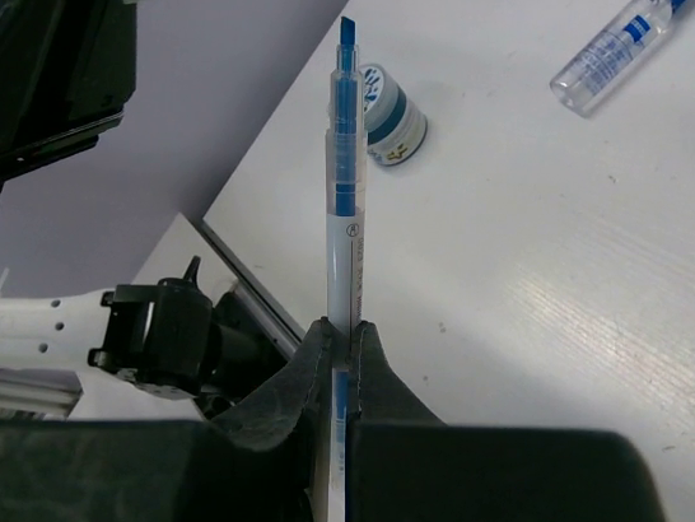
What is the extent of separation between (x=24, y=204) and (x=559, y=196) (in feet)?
1.876

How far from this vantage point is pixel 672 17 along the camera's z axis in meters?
0.355

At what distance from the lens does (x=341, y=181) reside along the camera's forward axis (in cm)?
12.3

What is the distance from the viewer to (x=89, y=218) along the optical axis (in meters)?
0.629

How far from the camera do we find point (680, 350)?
276 millimetres

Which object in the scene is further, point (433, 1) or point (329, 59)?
point (329, 59)

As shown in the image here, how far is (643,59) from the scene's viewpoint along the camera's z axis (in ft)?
1.169

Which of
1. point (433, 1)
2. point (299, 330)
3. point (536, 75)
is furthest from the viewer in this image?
point (433, 1)

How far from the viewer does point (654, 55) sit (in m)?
0.352

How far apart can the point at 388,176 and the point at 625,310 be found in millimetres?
245

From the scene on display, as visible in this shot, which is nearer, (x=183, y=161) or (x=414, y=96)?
(x=414, y=96)

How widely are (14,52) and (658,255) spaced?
13.00 inches

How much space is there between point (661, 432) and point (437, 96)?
338 millimetres

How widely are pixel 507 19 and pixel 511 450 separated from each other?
50.2 cm

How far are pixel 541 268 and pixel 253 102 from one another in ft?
1.554

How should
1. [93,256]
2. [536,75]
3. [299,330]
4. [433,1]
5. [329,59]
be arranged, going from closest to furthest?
[536,75] → [299,330] → [433,1] → [329,59] → [93,256]

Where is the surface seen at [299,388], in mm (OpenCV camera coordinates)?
(-9, 24, 93)

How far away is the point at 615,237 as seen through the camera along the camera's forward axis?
32.3 centimetres

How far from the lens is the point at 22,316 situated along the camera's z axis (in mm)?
382

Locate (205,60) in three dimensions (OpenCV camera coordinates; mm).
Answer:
(-174, -246, 621)

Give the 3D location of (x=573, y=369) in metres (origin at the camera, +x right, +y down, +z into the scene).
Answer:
(0.143, 0.069, 0.309)

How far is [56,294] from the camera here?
65.2 cm
